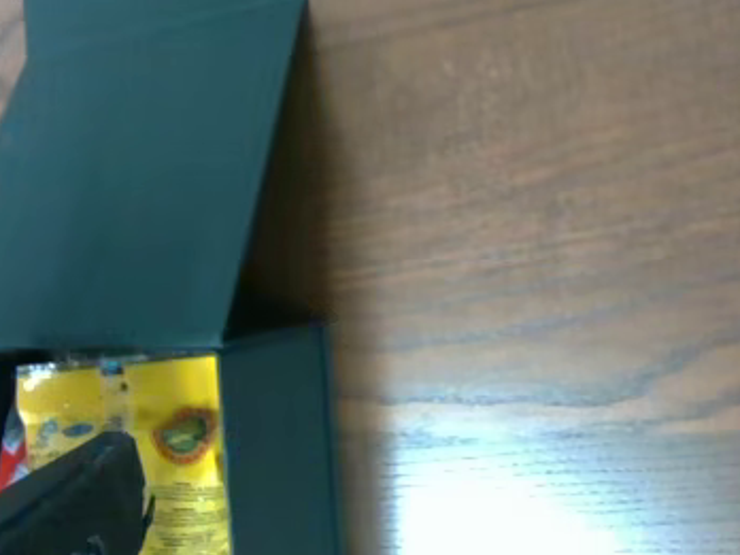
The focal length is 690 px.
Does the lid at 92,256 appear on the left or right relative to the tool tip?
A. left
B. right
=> A.
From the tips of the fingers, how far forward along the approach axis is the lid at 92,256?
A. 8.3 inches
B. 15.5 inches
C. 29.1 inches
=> A.
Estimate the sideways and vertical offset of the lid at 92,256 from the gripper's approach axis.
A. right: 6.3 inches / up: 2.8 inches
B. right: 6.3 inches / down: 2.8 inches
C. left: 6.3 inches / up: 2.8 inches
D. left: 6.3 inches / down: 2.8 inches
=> D.
